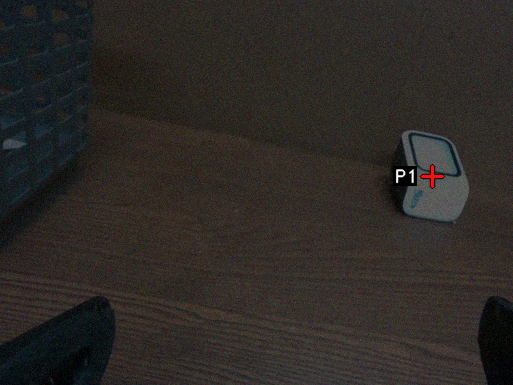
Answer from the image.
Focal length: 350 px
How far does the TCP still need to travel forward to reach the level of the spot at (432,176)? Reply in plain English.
Around 14.4 inches forward.
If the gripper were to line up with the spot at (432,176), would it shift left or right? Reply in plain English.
Right, I think.
